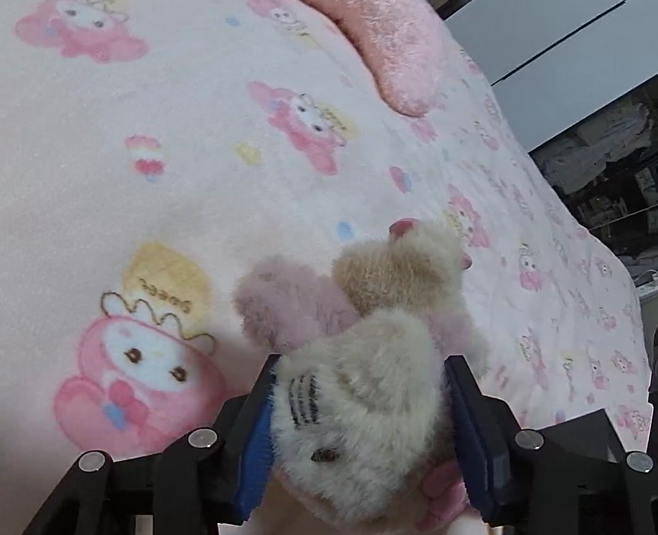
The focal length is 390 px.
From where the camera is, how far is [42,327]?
115 mm

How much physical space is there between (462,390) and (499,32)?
73.52 inches

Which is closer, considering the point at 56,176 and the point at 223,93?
the point at 56,176

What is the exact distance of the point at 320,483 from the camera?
96 mm

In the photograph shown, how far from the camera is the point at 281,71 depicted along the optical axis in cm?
29.3

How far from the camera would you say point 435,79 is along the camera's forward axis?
46.0cm

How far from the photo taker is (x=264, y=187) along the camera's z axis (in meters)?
0.23

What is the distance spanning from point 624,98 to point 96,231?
82.33 inches

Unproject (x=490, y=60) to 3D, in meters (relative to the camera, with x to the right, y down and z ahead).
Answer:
(0.735, -0.970, 1.510)

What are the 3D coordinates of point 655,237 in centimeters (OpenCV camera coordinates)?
(184.2, -17.2, 161.8)

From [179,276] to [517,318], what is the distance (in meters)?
0.39

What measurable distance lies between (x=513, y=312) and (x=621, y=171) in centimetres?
179.9

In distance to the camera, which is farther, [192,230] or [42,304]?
[192,230]

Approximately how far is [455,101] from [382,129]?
40.4 cm

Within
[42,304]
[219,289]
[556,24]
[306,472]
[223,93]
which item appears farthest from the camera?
[556,24]

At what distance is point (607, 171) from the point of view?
1.58m

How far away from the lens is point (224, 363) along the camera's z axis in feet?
0.55

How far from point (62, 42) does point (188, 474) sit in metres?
0.22

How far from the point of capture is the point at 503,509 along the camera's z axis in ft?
0.20

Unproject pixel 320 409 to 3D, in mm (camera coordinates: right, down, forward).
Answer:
(-3, 37, 98)

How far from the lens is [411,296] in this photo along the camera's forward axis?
0.13 m

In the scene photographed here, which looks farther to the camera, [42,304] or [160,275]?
[160,275]

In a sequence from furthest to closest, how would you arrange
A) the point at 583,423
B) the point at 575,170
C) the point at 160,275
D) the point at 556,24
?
the point at 575,170 → the point at 556,24 → the point at 583,423 → the point at 160,275
